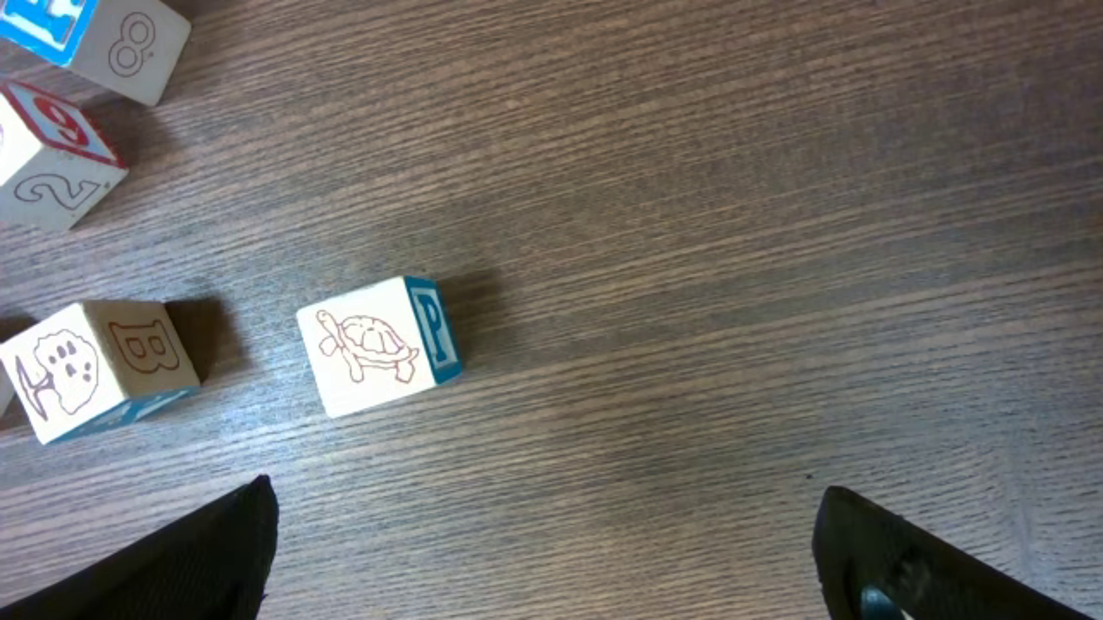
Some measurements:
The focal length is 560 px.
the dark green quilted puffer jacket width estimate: Can't see any dark green quilted puffer jacket
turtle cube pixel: (374, 345)
